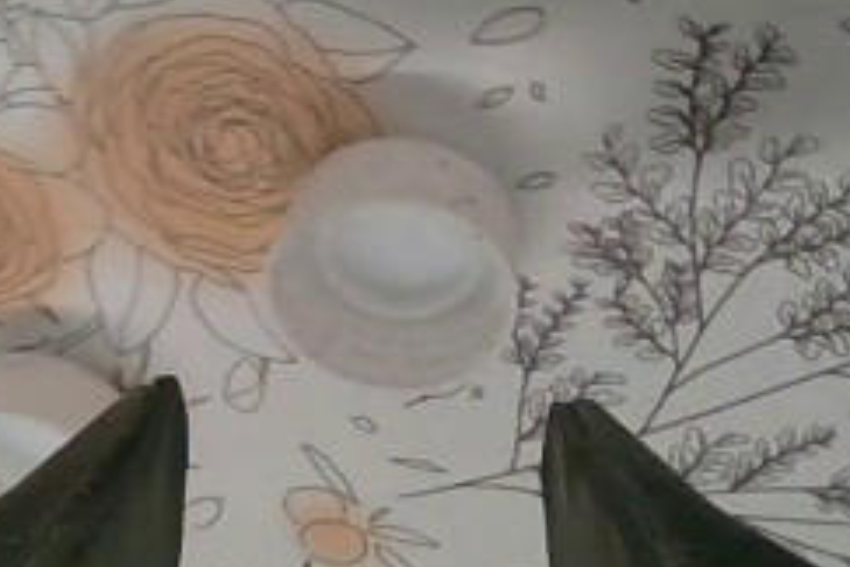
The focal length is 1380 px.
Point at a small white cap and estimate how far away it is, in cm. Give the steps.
Pixel: (390, 264)
Edge pixels: (386, 383), (400, 138)
Size in the image = √((400 - 386)² + (383 - 138)²) = 245 px
Actual size ≈ 3.1 cm
Depth = focal length · actual size / size in the image = 1380 · 3.1 / 245 = 17.5 cm
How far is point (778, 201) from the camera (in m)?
0.166
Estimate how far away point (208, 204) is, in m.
0.180
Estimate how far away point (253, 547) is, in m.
0.218
